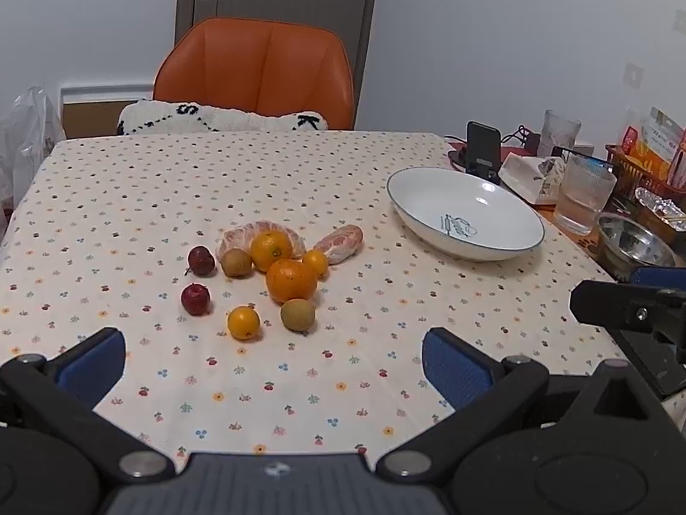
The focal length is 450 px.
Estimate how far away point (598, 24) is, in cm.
85.1
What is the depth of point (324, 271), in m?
0.42
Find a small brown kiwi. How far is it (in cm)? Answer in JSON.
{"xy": [238, 263], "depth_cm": 40.8}
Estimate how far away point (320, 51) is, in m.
1.01
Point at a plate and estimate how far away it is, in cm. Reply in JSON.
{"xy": [467, 217], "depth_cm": 56.1}
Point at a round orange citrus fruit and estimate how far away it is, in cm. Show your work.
Location: (288, 277)
Endpoints: (266, 283), (316, 275)
Span in the image = sqrt((316 - 266)^2 + (283 - 275)^2) = 51 px
Real span: about 4.2 cm
Distance from the camera = focal length * real span / span in the image = 450 * 4.2 / 51 = 37.1 cm
